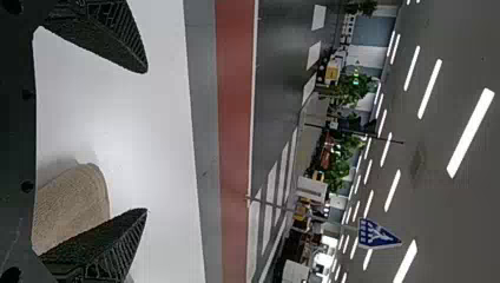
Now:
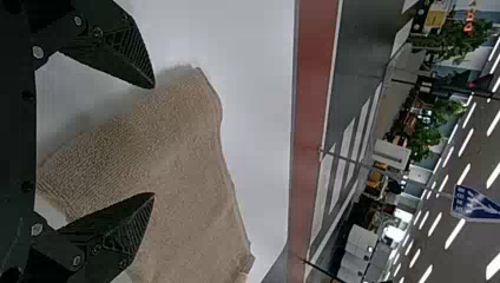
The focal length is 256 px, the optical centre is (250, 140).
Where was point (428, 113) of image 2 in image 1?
[338, 148]
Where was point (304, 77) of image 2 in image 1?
[226, 135]
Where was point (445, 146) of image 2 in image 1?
[354, 175]
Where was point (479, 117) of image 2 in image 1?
[374, 150]
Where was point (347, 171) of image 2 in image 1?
[275, 210]
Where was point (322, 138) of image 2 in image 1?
[248, 184]
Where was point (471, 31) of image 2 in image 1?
[358, 84]
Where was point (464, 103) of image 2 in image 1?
[362, 138]
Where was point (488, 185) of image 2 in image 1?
[386, 209]
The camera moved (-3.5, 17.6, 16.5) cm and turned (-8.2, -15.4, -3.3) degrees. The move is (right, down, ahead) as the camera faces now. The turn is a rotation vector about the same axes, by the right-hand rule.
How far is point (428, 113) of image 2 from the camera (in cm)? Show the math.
Same point in image 1: (338, 148)
Lens distortion: small
With the camera's turn undone = (338, 148) rotated by (8.2, 15.4, 3.3) degrees = (426, 118)
Shift in y = 118 - 113 = 5 px, too small to triangulate
Depth by eye ≈ 1103.3 cm
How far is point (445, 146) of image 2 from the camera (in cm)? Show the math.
Same point in image 1: (354, 175)
Lens distortion: small
With the camera's turn undone = (354, 175) rotated by (8.2, 15.4, 3.3) degrees = (443, 150)
Shift in y = 150 - 146 = 4 px, too small to triangulate
Depth by eye ≈ 1118.6 cm
